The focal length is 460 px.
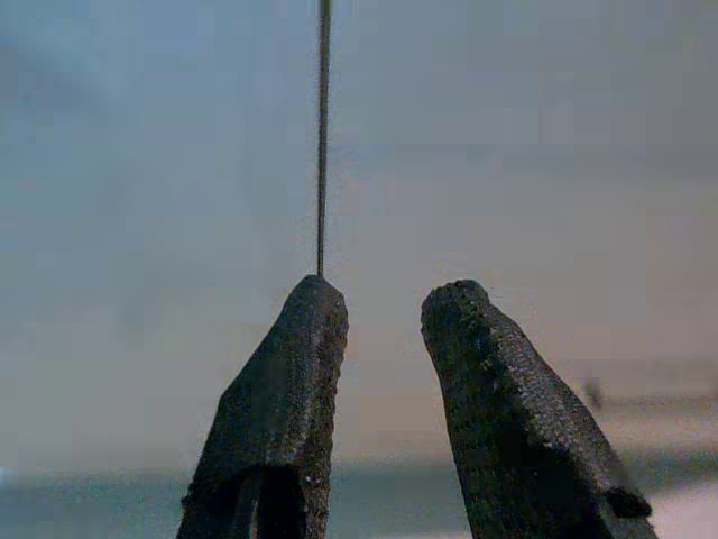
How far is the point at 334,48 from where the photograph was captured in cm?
22.3

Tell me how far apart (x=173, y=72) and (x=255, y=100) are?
0.042 metres

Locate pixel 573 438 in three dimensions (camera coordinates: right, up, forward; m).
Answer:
(0.029, -0.023, 0.059)

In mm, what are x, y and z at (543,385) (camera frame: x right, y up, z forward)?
(27, -18, 66)

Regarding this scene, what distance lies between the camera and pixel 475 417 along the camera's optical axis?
0.243 feet

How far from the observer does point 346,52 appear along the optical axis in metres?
0.225

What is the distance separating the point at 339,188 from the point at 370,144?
1.41 inches

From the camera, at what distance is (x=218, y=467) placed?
0.059 metres

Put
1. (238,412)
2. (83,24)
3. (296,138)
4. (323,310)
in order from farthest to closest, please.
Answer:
1. (296,138)
2. (83,24)
3. (323,310)
4. (238,412)

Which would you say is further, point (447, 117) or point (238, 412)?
point (447, 117)

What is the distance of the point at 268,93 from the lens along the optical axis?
0.238 meters

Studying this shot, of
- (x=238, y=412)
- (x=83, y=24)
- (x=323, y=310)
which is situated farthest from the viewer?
(x=83, y=24)

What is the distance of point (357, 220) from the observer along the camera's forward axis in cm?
30.2

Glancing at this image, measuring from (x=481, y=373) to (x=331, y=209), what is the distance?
232 mm

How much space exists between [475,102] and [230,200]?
6.21 inches

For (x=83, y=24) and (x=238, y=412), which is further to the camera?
(x=83, y=24)

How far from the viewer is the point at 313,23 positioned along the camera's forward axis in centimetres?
21.5

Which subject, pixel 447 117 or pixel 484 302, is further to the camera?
pixel 447 117

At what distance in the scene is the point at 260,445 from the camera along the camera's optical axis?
0.058 m

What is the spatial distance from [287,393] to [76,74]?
0.777 ft

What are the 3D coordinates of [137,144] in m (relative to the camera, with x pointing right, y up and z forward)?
(-0.125, 0.068, 0.254)

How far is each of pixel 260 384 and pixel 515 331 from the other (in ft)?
0.142

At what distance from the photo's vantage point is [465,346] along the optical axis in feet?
0.262
